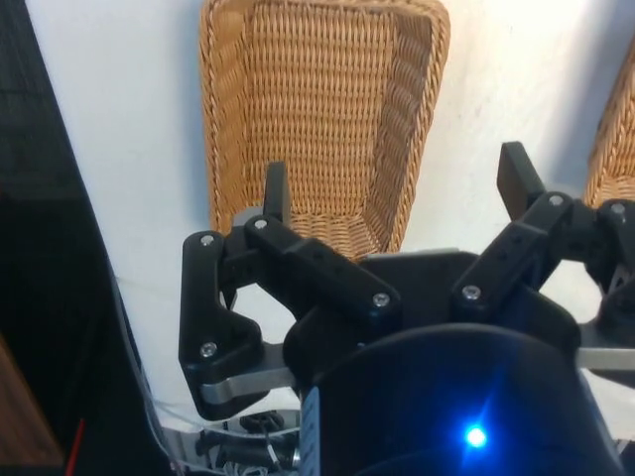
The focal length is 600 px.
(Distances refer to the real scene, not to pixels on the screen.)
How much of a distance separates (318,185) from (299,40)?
16.1cm

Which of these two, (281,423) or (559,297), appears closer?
(559,297)

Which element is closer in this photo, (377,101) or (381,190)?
(377,101)

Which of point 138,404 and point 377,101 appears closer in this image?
point 377,101

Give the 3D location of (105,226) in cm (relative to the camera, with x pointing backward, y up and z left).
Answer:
(-68.8, 2.5, 24.3)

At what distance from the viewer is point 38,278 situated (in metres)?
1.535

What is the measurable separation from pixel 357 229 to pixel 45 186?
123.4cm

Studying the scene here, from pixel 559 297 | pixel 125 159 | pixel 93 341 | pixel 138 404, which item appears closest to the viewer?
pixel 125 159

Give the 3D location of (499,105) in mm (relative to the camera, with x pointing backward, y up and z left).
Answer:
(-593, 140, -176)

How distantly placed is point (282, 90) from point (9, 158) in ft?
4.096

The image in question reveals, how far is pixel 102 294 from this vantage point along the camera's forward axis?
1495 mm

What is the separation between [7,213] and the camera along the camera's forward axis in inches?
64.54

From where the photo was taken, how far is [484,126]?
61.0cm

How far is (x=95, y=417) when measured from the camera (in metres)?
1.177

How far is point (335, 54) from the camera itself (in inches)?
21.28

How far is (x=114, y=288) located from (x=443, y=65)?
48.6 cm

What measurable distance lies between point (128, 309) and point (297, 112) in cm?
37.4

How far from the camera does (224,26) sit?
19.12 inches

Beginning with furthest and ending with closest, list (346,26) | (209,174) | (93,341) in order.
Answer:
1. (93,341)
2. (209,174)
3. (346,26)

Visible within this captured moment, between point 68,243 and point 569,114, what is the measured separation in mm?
1346

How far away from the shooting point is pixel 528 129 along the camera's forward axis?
0.613 meters

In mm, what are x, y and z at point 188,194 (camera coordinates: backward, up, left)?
(-659, 59, 144)

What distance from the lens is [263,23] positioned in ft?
1.706
